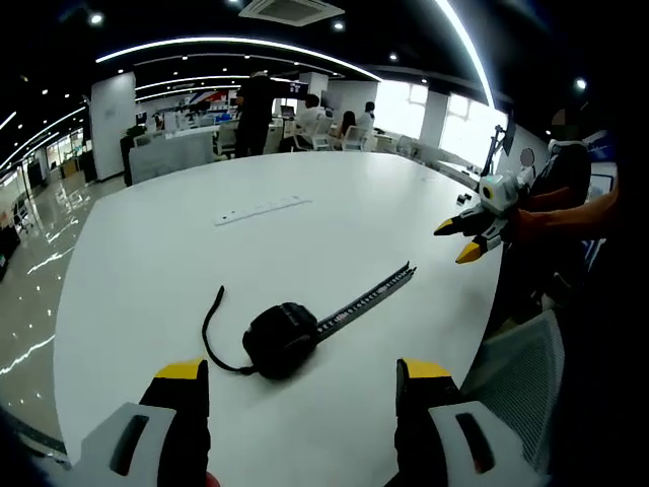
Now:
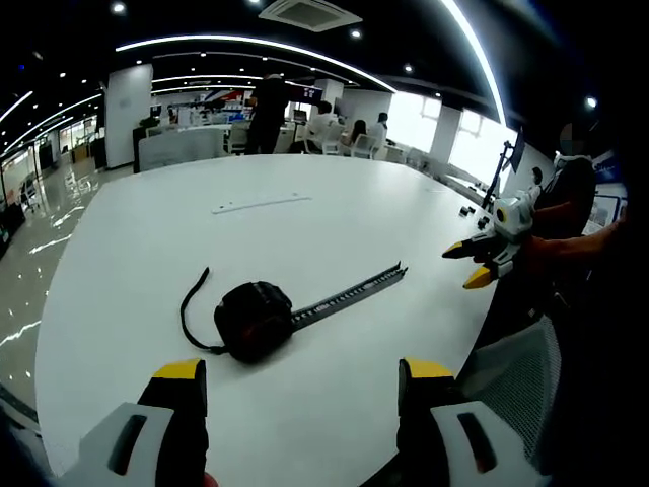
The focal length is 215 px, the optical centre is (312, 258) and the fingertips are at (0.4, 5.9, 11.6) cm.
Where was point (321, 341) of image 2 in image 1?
[344, 350]
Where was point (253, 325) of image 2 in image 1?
[281, 345]
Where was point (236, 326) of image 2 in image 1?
[264, 347]
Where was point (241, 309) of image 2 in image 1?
[269, 332]
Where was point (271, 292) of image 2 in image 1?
[298, 313]
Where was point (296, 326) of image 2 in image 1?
[319, 338]
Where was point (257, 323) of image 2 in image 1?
[285, 343]
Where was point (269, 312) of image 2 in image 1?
[297, 333]
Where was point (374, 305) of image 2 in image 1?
[389, 309]
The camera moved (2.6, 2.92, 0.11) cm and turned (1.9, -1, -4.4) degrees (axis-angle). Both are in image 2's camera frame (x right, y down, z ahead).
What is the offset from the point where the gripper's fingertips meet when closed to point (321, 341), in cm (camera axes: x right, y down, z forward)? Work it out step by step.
Match in image 1: (344, 350)
Lens distortion: small
Corrected for the turn = (344, 350) rotated by (-1.9, 1, 4.4) degrees = (341, 361)
Parallax in x = 341 − 321 = 20 px
Pixels from centre = 341 − 312 = 29 px
Depth = (focal length × move right − pixels from centre × move ahead) ÷ parallax = (215 × 2.6 − 29 × 0.11) ÷ 20 = (559 − 3.19) ÷ 20 = 555.81 ÷ 20 = 27.8 cm
Right of the camera ≈ 1.2 cm
Down from the camera ≈ 11.3 cm
From the fingertips = (right, down, depth) − fingertips = (1.2, 11.3, 27.8) − (0.4, 5.9, 11.6) = (0.8, 5.4, 16.2) cm
Between the fingers? no
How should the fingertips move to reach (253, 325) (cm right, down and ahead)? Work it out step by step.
Match in image 1: (281, 345)
Lens distortion: too large to triangulate
Depth by eye ≈ 19.6 cm
Right of the camera ≈ -5.8 cm
Down from the camera ≈ 6.5 cm
From the fingertips = (right, down, depth) − fingertips = (-5.8, 6.5, 19.6) − (0.4, 5.9, 11.6) = (-6.2, 0.6, 8.0) cm
Between the fingers? no
